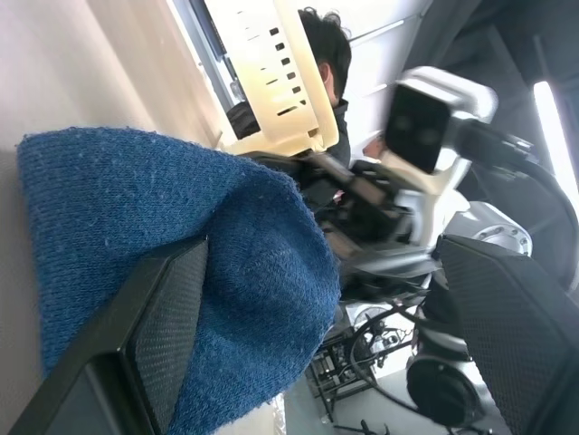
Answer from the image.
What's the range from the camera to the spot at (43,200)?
about 7.3 cm

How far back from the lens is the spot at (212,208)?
about 10.4 cm

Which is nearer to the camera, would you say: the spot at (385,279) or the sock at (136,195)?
the sock at (136,195)

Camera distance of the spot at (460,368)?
about 29.1 cm

